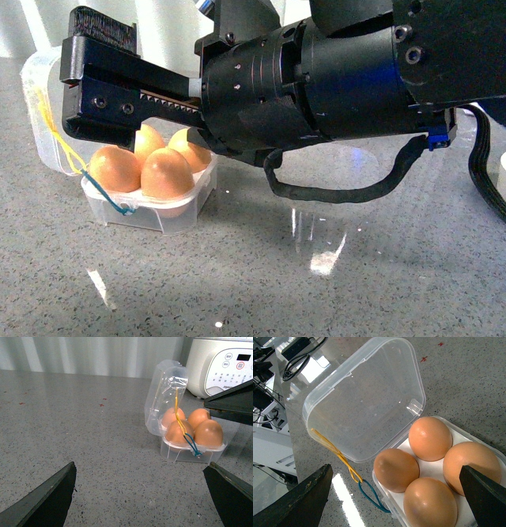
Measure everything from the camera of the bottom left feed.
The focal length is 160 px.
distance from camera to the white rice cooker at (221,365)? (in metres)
Around 0.415 metres.
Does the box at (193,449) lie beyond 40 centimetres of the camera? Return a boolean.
False
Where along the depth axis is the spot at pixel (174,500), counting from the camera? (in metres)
Maybe 0.189 metres.
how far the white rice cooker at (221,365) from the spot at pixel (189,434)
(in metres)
I get 0.308 metres.
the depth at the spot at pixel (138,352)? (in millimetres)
Around 664 millimetres.
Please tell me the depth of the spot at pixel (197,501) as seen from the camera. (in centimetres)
The camera is 18.9 centimetres from the spot at pixel (197,501).
